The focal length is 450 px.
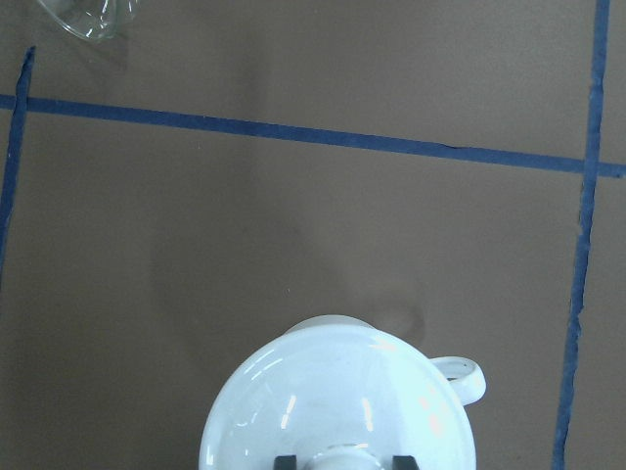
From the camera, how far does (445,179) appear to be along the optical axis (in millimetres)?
316

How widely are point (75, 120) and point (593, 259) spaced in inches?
14.68

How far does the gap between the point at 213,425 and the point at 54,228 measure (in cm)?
20.2

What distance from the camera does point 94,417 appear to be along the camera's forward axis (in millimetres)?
313

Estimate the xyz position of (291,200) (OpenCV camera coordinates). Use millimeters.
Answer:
(-15, -26, 315)

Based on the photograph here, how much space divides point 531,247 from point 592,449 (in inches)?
5.79

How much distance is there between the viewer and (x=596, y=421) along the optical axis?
0.31 metres

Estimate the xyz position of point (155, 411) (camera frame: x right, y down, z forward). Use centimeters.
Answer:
(-10.9, 12.1, 31.3)

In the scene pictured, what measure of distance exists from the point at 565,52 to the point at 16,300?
420 millimetres

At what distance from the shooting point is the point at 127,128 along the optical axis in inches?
12.43

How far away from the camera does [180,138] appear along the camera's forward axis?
0.32 meters

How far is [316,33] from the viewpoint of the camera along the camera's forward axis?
12.48 inches

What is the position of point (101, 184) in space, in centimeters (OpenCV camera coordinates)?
(-14.7, -3.6, 31.5)

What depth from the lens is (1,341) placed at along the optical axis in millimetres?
313

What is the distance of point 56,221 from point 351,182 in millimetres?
207

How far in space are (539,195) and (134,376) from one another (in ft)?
1.01

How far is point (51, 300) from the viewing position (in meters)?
0.31

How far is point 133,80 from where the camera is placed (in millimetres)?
316
